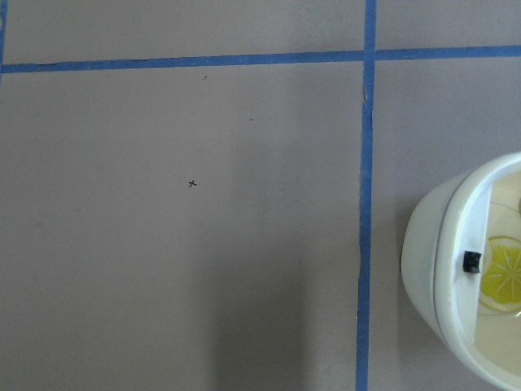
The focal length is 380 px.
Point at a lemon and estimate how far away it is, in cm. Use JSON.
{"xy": [500, 293], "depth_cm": 31.4}
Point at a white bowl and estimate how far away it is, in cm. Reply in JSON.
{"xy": [449, 227], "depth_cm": 20.9}
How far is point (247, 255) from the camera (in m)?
0.360
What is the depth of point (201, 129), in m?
0.376
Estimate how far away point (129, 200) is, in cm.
38.2
